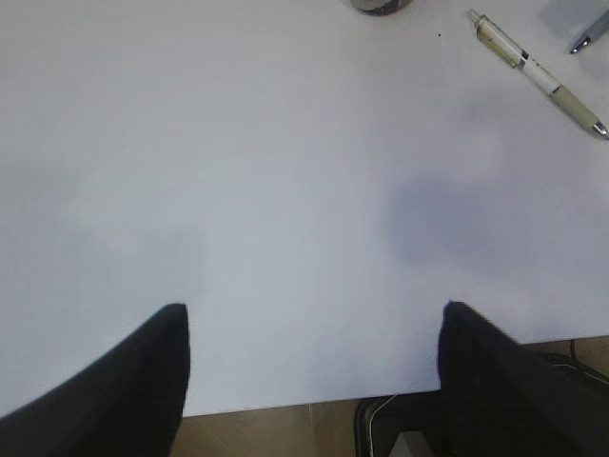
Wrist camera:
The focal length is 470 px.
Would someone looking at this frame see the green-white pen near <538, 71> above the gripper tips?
Yes.
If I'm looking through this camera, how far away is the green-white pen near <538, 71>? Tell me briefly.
That's 0.371 m.
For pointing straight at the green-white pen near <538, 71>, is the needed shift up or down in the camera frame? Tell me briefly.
Go up.
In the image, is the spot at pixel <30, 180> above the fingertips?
Yes.
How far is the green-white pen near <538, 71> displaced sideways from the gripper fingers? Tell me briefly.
Best guess: 0.179 m right.
